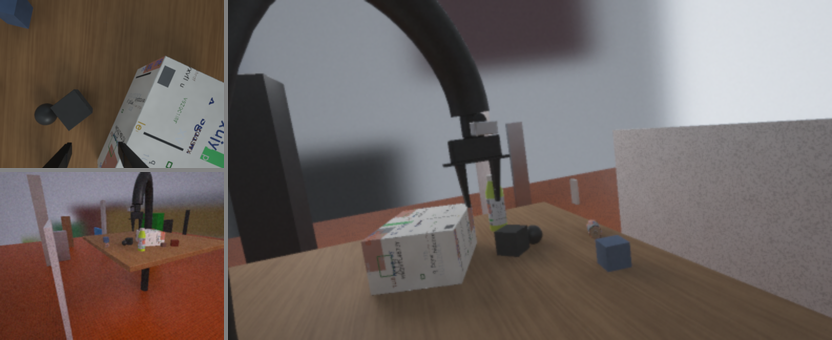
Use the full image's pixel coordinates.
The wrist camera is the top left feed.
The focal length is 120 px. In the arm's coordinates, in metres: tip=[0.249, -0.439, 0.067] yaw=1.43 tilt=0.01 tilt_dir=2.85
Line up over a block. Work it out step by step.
Block: pixel (12, 11)
Spot straight below the gripper: (94, 123)
Error right in the image ≈ -0.130 m
Error up in the image ≈ 0.194 m
Image right, in the arm's axes = (cos(yaw), sin(yaw)) = (cos(1.43), sin(1.43)) = (0.140, 0.990)
Image up, in the arm's axes = (-sin(yaw), cos(yaw)) = (-0.990, 0.140)
Move = error right * image right + error up * image up = -0.130 * (0.140, 0.990) + 0.194 * (-0.990, 0.140) = (-0.210, -0.102) m
New position = tip + move = (0.249, -0.439) + (-0.210, -0.102) = (0.039, -0.541) m
Length of the move = sqrt((-0.210)^2 + (-0.102)^2) = 0.233 m
Already lined up (within 0.02 m)? 0.233 >= 0.02, so no
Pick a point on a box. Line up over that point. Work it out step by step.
Box: pixel (169, 128)
Spot straight below the gripper: (94, 123)
Error right in the image ≈ 0.092 m
Error up in the image ≈ 0.018 m, after correcting for the viewing angle (in raw pixels, the point is below the landing spot)
Image right, in the arm's axes = (cos(yaw), sin(yaw)) = (cos(1.43), sin(1.43)) = (0.140, 0.990)
Image up, in the arm's axes = (-sin(yaw), cos(yaw)) = (-0.990, 0.140)
Move = error right * image right + error up * image up = 0.092 * (0.140, 0.990) + 0.018 * (-0.990, 0.140) = (-0.005, 0.094) m
New position = tip + move = (0.249, -0.439) + (-0.005, 0.094) = (0.244, -0.345) m
Length of the move = sqrt((-0.005)^2 + 0.094^2) = 0.094 m
Already lined up (within 0.02 m)? 0.094 >= 0.02, so no
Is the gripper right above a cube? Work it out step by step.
Cube: pixel (72, 109)
Spot straight below the gripper: (94, 123)
Error right in the image ≈ -0.037 m
Error up in the image ≈ 0.037 m
Image right, in the arm's axes = (cos(yaw), sin(yaw)) = (cos(1.43), sin(1.43)) = (0.140, 0.990)
Image up, in the arm's axes = (-sin(yaw), cos(yaw)) = (-0.990, 0.140)
Move = error right * image right + error up * image up = -0.037 * (0.140, 0.990) + 0.037 * (-0.990, 0.140) = (-0.042, -0.031) m
New position = tip + move = (0.249, -0.439) + (-0.042, -0.031) = (0.207, -0.470) m
Length of the move = sqrt((-0.042)^2 + (-0.031)^2) = 0.052 m
Lined up (within 0.02 m)? 0.052 >= 0.02, so no
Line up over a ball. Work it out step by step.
Ball: pixel (45, 115)
Spot straight below the gripper: (94, 123)
Error right in the image ≈ -0.084 m
Error up in the image ≈ 0.027 m
Image right, in the arm's axes = (cos(yaw), sin(yaw)) = (cos(1.43), sin(1.43)) = (0.140, 0.990)
Image up, in the arm's axes = (-sin(yaw), cos(yaw)) = (-0.990, 0.140)
Move = error right * image right + error up * image up = -0.084 * (0.140, 0.990) + 0.027 * (-0.990, 0.140) = (-0.038, -0.079) m
New position = tip + move = (0.249, -0.439) + (-0.038, -0.079) = (0.211, -0.518) m
Length of the move = sqrt((-0.038)^2 + (-0.079)^2) = 0.088 m
Already lined up (within 0.02 m)? 0.088 >= 0.02, so no
